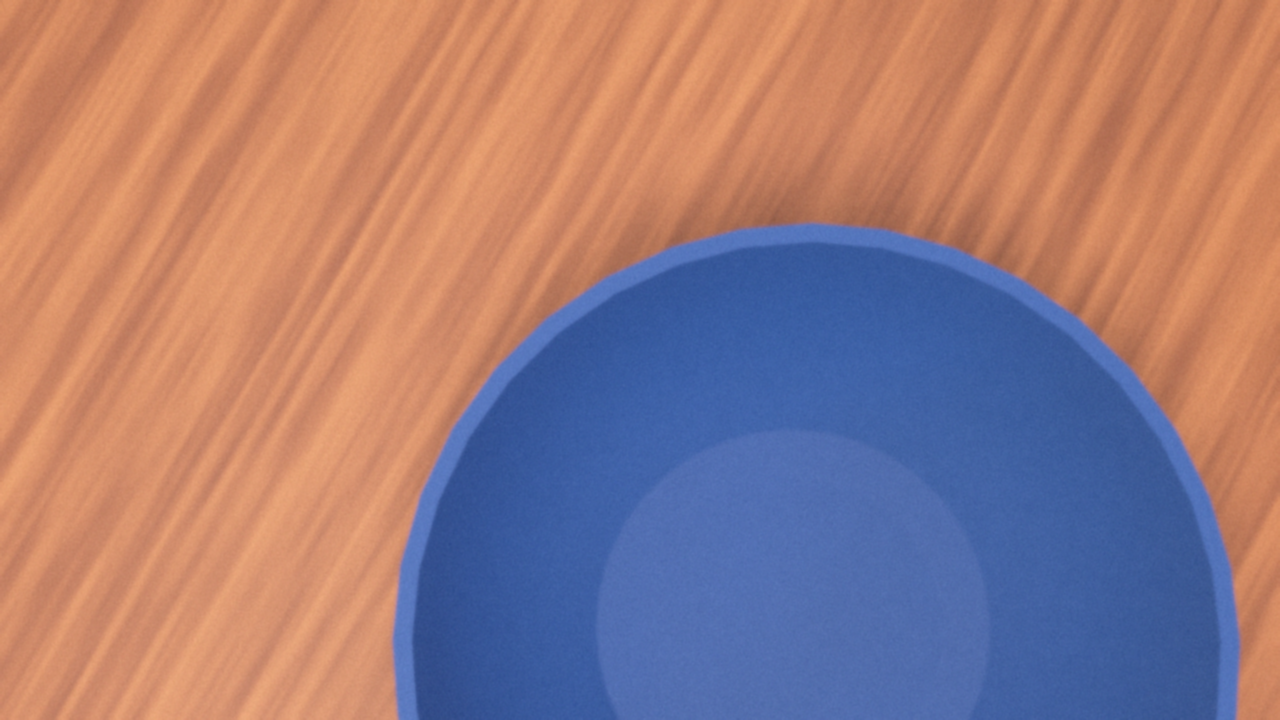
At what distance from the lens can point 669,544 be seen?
0.281 m

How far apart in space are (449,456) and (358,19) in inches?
3.77

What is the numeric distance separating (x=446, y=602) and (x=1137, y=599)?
11.3cm

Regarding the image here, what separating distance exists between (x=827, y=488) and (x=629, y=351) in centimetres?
4.7

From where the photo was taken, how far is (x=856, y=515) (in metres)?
0.281

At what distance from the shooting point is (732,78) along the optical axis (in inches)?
11.56

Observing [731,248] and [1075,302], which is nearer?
[731,248]

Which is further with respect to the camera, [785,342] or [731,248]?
[785,342]

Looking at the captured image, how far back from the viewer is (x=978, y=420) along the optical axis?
0.272 metres

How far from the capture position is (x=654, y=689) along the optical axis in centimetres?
27.8

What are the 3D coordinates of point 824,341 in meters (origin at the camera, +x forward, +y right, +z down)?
(0.271, 0.032, -0.003)

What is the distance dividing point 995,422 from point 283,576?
12.9 centimetres

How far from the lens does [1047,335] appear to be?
25.1 cm

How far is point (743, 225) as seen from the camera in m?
0.291

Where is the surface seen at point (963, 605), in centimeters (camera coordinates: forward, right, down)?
(27.9, 5.8, 4.4)

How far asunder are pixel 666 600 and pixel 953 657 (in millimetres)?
52

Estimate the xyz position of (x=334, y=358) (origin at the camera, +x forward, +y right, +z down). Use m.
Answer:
(0.288, -0.056, 0.000)

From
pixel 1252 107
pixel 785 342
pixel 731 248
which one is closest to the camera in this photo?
pixel 731 248

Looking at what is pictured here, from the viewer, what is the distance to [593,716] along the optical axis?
27.4cm

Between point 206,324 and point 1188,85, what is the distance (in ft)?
0.616

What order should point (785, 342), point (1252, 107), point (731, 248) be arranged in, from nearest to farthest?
point (731, 248), point (785, 342), point (1252, 107)

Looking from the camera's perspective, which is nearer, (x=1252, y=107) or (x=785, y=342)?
(x=785, y=342)

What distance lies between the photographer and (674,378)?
272mm
